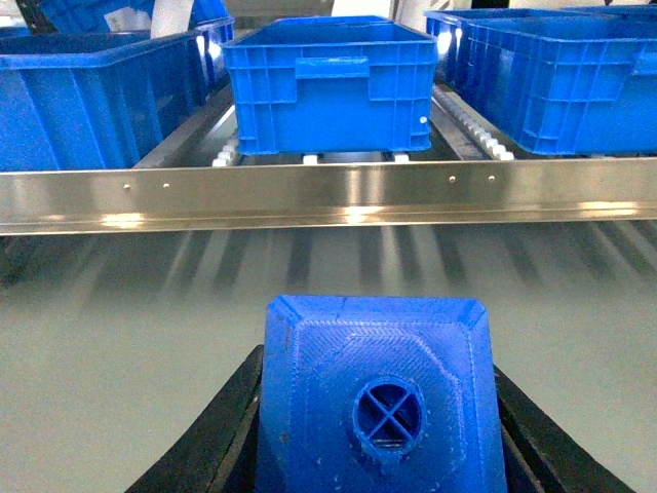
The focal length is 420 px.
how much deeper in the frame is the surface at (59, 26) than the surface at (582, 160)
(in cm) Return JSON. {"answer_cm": 38.5}
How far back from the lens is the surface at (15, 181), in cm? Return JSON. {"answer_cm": 60.1}
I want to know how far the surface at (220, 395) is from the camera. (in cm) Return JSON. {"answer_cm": 7.9}
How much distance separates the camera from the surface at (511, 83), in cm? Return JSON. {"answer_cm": 71.8}
